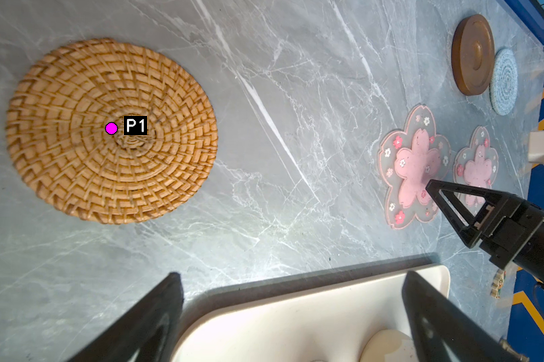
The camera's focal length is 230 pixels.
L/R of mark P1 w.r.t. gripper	left
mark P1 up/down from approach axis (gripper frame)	up: 3.8 cm
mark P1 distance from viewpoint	14.3 cm
